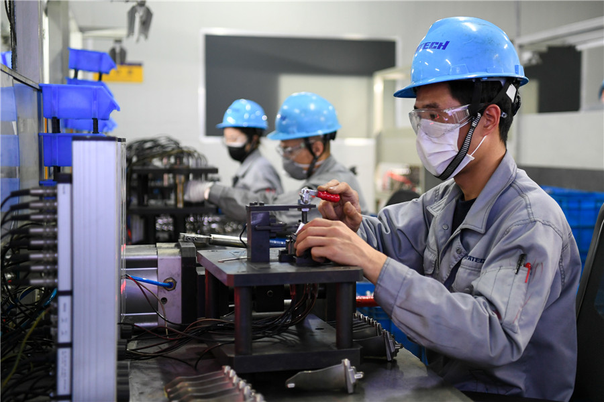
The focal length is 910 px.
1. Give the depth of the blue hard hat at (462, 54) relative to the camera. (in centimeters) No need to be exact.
188 centimeters
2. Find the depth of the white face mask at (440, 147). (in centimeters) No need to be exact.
196 centimeters
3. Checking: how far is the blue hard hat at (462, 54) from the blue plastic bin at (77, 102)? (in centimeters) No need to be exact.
89 centimeters
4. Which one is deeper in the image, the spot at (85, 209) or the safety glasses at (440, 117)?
The safety glasses at (440, 117)
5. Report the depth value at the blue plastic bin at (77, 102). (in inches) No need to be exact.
83 inches
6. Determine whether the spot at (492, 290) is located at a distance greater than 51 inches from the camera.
Yes
